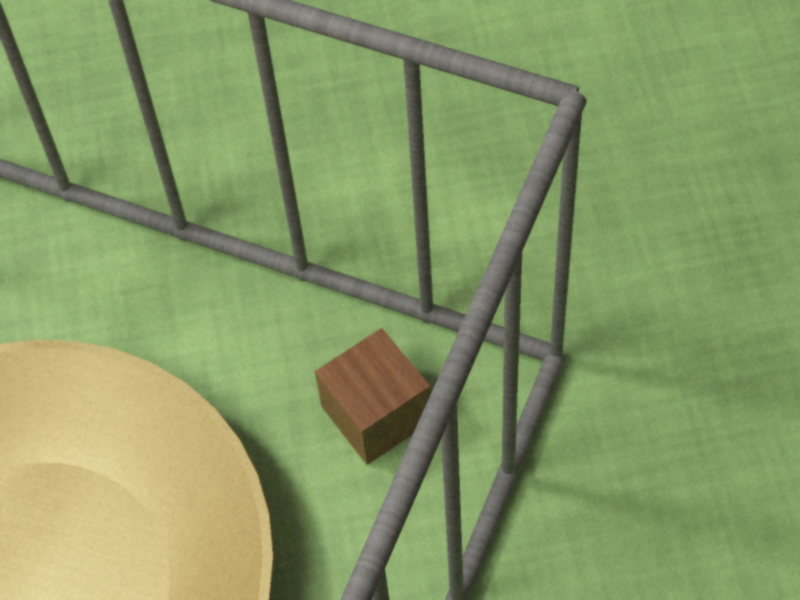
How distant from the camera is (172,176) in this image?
0.580m

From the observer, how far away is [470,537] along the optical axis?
1.801ft

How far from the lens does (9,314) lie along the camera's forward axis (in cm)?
60.2

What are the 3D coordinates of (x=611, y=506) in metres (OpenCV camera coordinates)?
(0.068, 0.066, 0.557)

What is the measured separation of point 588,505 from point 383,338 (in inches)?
3.35

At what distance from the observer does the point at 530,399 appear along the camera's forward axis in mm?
569

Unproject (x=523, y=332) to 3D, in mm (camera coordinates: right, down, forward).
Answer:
(42, 11, 590)

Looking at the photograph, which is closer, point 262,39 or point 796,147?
point 262,39

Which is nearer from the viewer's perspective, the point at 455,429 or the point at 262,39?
the point at 455,429

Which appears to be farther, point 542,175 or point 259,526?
point 259,526

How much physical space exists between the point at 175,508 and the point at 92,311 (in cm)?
8.5

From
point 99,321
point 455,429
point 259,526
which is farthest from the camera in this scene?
point 99,321

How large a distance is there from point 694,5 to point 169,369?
0.241 m

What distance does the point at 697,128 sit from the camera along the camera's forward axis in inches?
24.70

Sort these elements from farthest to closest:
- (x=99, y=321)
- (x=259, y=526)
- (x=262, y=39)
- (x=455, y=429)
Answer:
(x=99, y=321) > (x=259, y=526) > (x=262, y=39) > (x=455, y=429)

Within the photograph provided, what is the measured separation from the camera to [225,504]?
0.544m

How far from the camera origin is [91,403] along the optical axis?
56.7 centimetres

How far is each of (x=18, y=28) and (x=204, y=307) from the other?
0.146 m

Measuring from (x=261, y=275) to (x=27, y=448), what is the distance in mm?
100

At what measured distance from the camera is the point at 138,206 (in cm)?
61.3

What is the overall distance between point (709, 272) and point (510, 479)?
0.106m

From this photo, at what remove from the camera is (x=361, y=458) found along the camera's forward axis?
0.569 meters

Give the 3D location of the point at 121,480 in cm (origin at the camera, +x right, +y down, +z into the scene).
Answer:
(-9.0, 5.9, 56.4)
